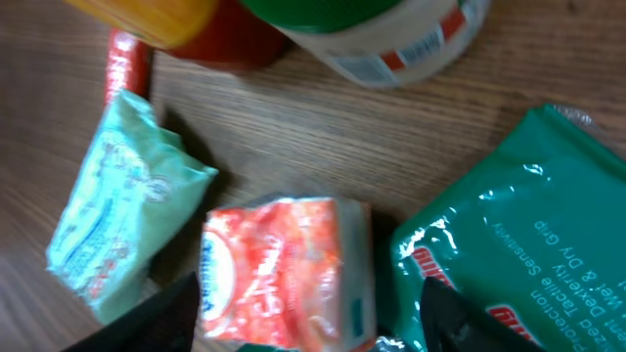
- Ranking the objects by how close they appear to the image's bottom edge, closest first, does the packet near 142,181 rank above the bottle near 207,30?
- yes
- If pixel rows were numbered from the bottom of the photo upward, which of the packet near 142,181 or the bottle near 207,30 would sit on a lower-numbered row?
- the packet
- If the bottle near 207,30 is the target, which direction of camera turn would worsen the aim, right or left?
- right
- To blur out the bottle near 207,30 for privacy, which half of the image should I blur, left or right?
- left
